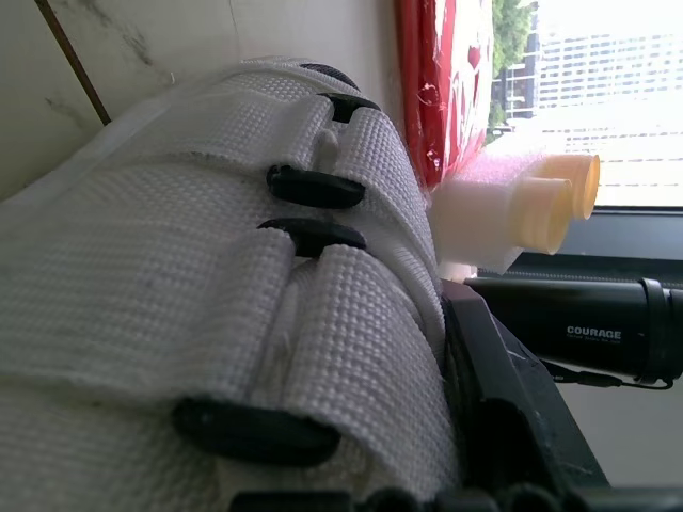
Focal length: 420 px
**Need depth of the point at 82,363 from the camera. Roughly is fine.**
6 cm

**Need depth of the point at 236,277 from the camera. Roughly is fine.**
6 cm

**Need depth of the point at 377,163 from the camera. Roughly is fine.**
7 cm

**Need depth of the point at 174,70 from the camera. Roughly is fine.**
10 cm

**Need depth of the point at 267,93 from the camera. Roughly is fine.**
9 cm

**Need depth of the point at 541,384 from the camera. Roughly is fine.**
7 cm

